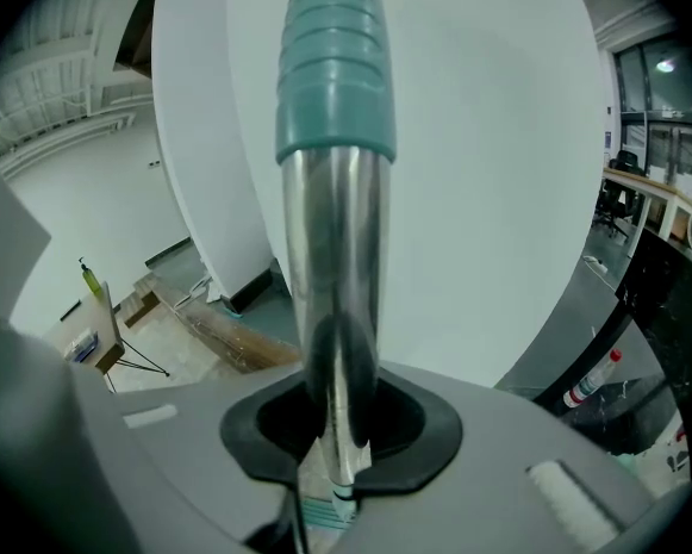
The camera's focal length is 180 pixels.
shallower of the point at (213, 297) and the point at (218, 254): point at (218, 254)
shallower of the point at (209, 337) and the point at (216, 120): point at (216, 120)
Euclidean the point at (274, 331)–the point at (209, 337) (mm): 388
